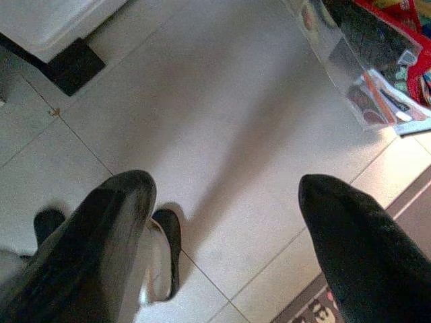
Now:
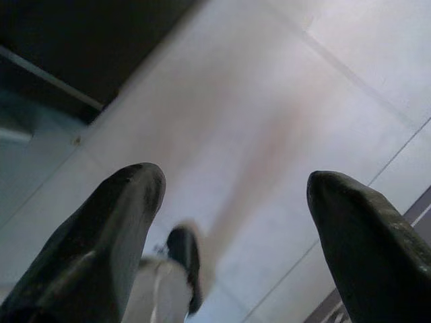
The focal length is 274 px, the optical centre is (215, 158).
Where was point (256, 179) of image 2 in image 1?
[244, 165]
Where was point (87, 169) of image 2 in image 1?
[66, 143]
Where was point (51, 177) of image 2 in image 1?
[25, 149]
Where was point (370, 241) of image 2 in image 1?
on the gripper
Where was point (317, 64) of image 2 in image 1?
hidden
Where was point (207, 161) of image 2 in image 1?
[195, 143]
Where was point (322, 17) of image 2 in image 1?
out of view
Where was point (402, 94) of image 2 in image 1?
hidden
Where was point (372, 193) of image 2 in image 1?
on the gripper
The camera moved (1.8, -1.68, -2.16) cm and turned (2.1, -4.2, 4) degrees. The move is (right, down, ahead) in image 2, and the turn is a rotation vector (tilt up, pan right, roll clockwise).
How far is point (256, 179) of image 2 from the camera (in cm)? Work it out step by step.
Match in image 1: (244, 165)
Lens distortion: small
With the camera's turn undone = (244, 165) rotated by (-2.1, 4.2, -4) degrees = (265, 172)
Shift in x = 265 − 256 = 9 px, too small to triangulate
Depth ≈ 63.2 cm
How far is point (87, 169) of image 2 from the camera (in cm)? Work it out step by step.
Match in image 1: (66, 143)
Lens distortion: small
With the camera's turn undone = (66, 143) rotated by (-2.1, 4.2, -4) degrees = (91, 163)
Shift in y = 163 − 169 = -6 px, too small to triangulate
Depth ≈ 66.3 cm
